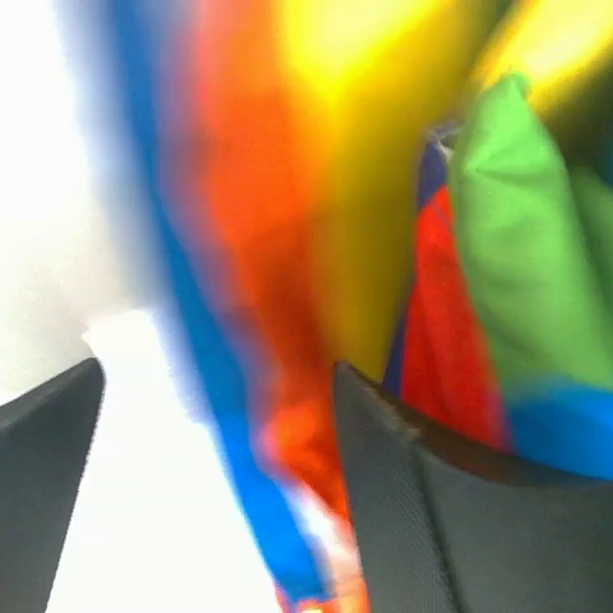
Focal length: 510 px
Side offset from my fingertips to the shorts @ (336, 192)? Say it as you would aloud. -> right: four centimetres
if the hand moves 7 centimetres straight ahead, does it still fall short of the shorts @ (336, 192)
Answer yes or no. -> no
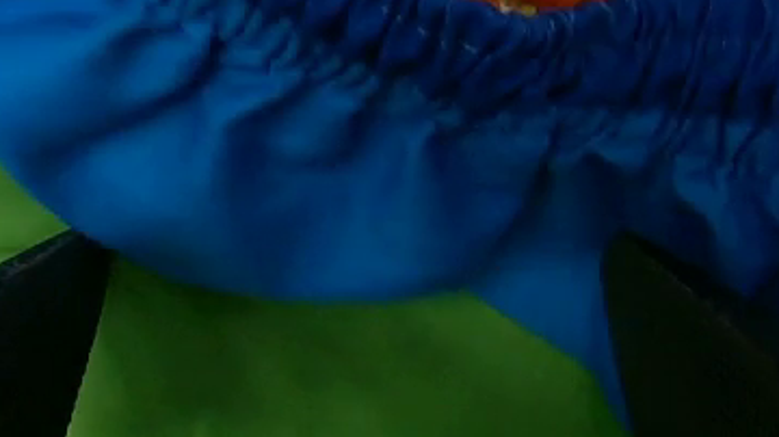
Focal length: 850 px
if the hand moves 2.4 centimetres straight ahead, does it still fall short of the shorts @ (323, 59)
Answer yes or no. -> no
